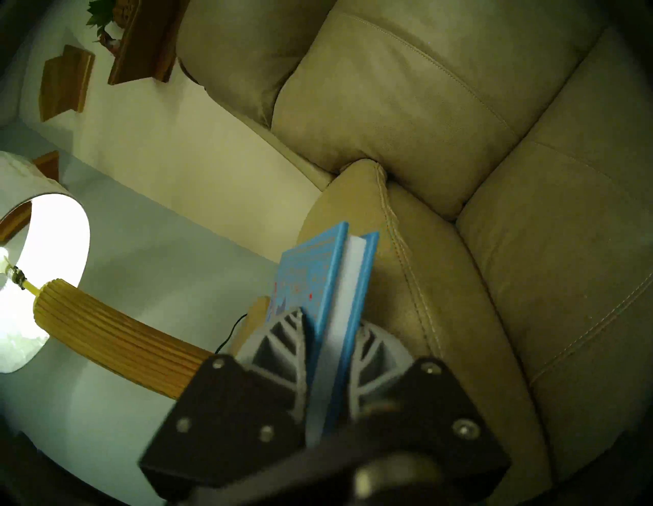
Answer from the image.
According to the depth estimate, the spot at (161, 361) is 44.4 cm from the camera.
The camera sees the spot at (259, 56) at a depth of 38.5 cm.
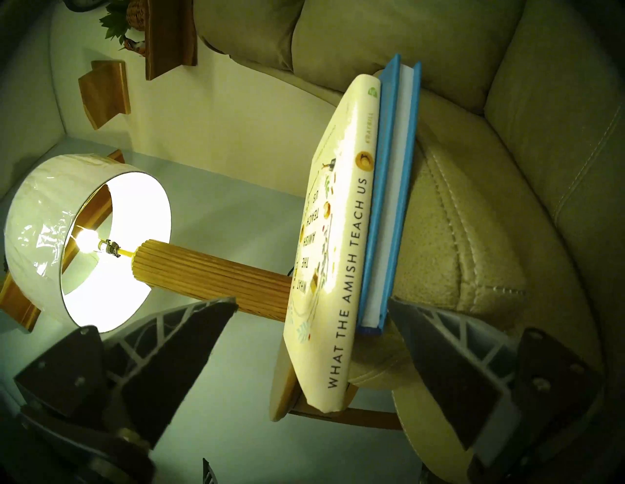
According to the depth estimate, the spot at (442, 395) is 7.0 cm from the camera.
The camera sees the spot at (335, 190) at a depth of 13.9 cm.
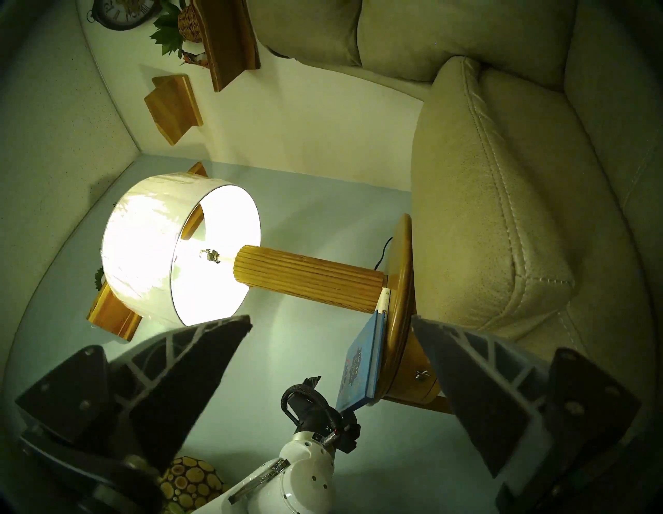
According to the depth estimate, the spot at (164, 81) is 109.2 cm from the camera.
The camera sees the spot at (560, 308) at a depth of 13.2 cm.
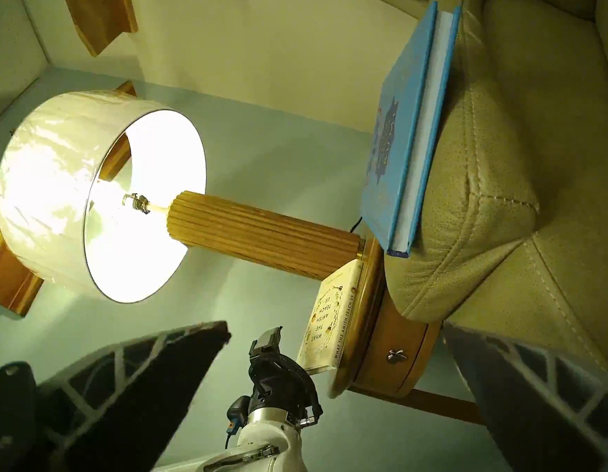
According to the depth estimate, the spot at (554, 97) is 23.4 cm from the camera.
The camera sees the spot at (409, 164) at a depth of 20.7 cm.
